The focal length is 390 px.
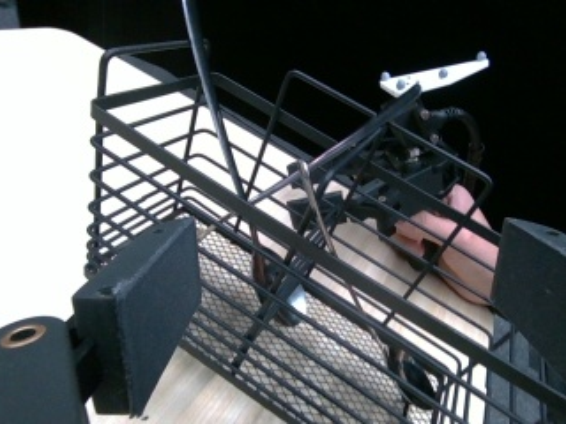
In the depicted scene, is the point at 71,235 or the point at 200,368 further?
the point at 71,235

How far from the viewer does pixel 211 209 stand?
32.4cm

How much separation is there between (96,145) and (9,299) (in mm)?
120

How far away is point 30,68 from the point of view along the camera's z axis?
41.3 cm

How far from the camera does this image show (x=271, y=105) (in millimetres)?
205

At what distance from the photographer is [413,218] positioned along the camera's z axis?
30.1 centimetres

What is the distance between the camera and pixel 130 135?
0.147 m

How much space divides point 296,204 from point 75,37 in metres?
0.409

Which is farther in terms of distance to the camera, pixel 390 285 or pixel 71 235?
pixel 390 285

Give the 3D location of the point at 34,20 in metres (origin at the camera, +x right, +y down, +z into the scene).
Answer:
(-0.797, -0.619, 1.296)

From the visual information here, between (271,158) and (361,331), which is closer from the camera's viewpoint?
(361,331)

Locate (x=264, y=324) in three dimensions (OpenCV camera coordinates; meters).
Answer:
(-0.008, 0.052, 0.180)

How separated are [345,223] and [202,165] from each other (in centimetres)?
14.6

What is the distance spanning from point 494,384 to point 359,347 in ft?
0.334

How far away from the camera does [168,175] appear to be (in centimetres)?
34.2

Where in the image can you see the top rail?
[310,227]

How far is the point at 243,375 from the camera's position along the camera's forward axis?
186 millimetres

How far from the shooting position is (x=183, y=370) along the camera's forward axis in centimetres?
21.6
